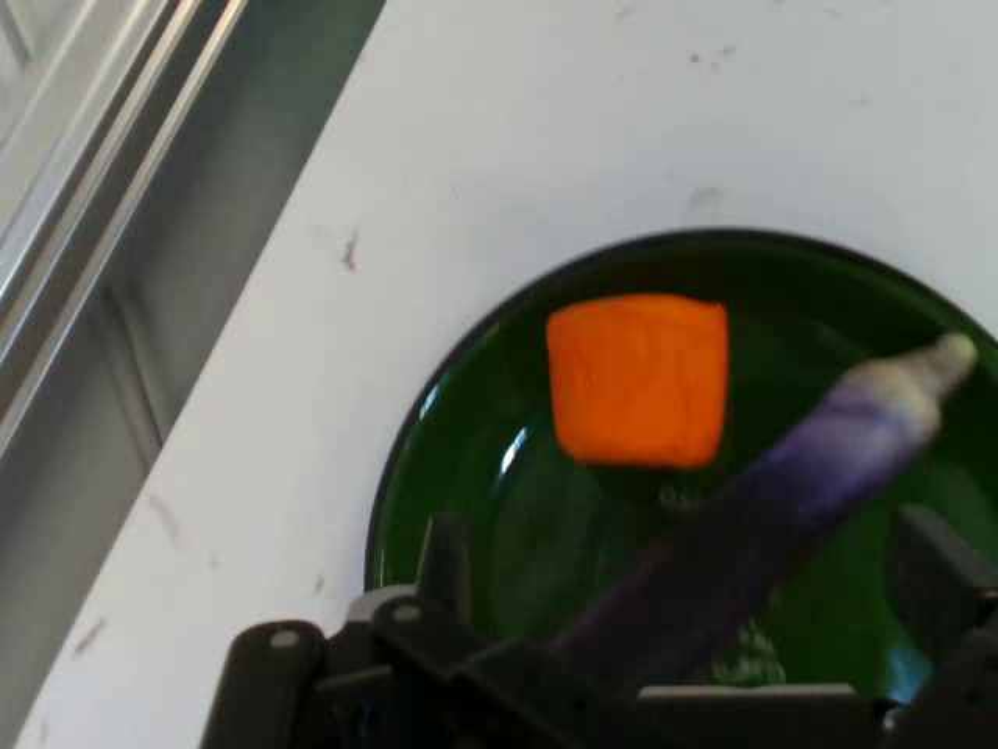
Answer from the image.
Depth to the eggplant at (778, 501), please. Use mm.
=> 287 mm
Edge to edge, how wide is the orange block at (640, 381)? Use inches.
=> 2.2 in
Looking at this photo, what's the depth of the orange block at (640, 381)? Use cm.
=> 28.5 cm
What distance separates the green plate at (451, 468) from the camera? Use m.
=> 0.343 m
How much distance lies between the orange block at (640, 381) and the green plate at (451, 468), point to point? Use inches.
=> 3.5 in
